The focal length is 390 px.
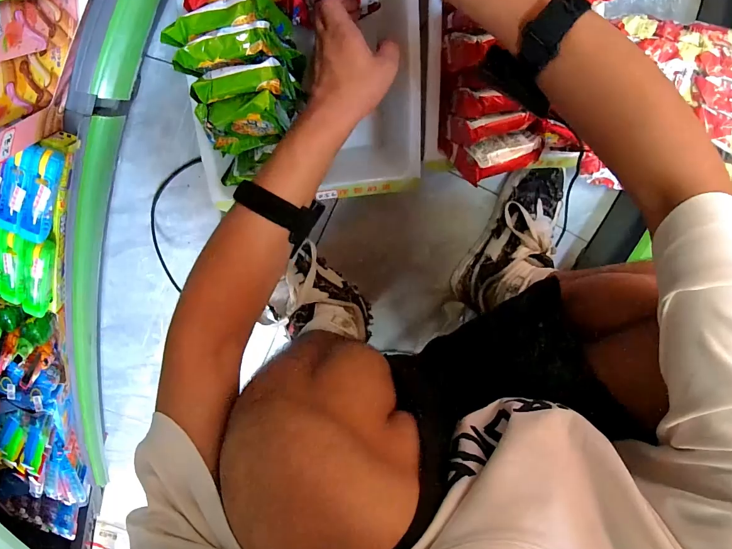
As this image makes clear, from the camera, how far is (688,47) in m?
0.34

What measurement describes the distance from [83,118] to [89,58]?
63 millimetres

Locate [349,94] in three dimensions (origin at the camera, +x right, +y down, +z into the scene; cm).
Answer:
(-1.4, -16.0, 32.0)

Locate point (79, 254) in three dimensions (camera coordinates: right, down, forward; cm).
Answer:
(-32.3, -1.3, 35.0)

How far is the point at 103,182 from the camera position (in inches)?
12.91

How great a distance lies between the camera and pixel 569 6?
18.2 cm

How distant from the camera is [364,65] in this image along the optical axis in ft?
1.04

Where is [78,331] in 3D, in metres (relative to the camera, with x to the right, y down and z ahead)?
(-0.376, 0.087, 0.403)

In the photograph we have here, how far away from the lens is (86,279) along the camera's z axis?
1.251ft

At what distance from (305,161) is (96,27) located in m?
0.23

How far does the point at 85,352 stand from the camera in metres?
0.43

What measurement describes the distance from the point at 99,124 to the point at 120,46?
78 millimetres

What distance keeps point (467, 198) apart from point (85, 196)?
526mm

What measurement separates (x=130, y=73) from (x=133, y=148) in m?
0.21

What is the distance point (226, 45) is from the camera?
276mm

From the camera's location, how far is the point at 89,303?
0.41 metres

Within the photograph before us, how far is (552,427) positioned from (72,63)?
0.47 m

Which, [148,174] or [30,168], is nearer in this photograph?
[30,168]

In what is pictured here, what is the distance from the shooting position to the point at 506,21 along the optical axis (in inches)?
8.31
